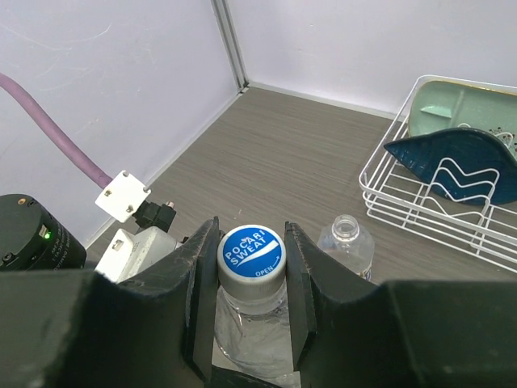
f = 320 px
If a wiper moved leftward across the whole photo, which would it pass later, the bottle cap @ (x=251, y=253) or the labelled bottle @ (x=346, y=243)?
The bottle cap
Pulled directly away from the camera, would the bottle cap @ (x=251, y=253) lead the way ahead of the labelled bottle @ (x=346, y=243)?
No
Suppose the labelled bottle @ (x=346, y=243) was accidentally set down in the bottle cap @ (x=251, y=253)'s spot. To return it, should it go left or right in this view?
Right
